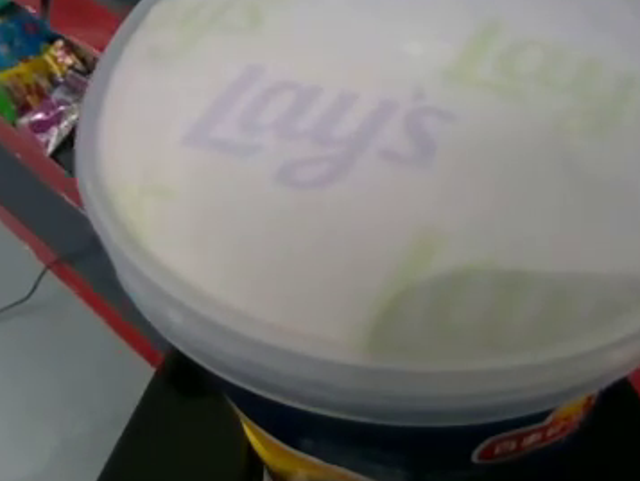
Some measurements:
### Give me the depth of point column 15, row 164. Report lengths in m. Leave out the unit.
1.39

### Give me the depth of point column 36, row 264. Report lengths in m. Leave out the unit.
1.39

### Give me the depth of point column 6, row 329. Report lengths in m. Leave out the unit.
1.32

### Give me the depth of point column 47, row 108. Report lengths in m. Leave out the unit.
0.97

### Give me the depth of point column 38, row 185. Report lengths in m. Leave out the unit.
1.36

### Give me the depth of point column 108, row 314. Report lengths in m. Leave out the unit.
1.21

